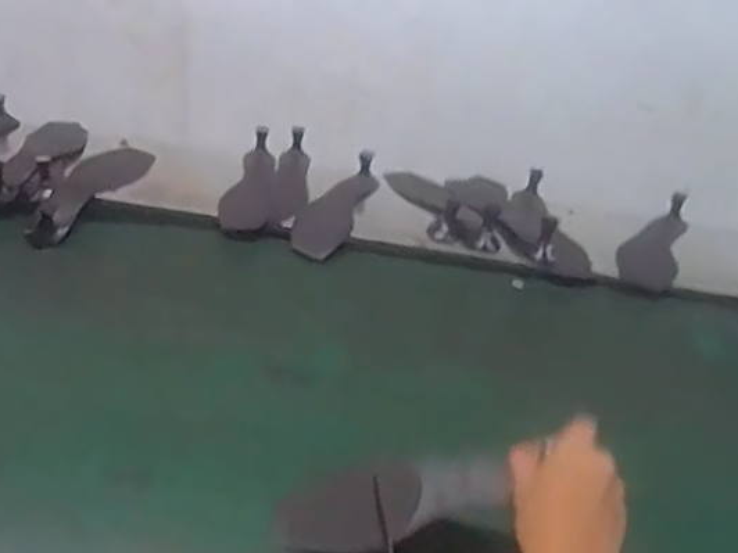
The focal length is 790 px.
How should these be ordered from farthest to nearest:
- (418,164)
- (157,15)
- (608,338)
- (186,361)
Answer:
(418,164)
(157,15)
(608,338)
(186,361)

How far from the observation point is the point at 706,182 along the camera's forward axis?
1.990 meters

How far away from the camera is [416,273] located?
101.6 cm

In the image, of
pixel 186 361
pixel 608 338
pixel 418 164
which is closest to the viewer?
pixel 186 361

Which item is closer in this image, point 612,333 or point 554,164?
point 612,333

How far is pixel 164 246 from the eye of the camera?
3.237 ft

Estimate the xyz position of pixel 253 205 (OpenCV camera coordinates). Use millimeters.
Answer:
(-159, -96, 1060)

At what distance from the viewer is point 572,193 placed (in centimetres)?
206.0

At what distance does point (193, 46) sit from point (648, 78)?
3.470 feet

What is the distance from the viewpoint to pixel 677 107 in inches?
76.06

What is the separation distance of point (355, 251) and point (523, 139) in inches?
43.49

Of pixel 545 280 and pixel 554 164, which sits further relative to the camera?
pixel 554 164

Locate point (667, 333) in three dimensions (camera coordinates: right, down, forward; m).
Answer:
(0.357, 0.069, 1.006)

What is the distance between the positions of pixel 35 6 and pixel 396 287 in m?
1.321

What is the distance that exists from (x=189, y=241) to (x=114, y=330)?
7.15 inches

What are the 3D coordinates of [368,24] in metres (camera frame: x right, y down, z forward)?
(-0.008, -0.590, 1.864)

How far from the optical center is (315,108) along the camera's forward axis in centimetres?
193.0

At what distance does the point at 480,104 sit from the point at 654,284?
1.025 meters

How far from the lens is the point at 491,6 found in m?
1.856

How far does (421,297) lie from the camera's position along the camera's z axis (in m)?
0.987

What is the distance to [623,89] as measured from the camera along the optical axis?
6.367 ft

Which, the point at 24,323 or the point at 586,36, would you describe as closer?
the point at 24,323

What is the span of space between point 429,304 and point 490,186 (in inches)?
12.45
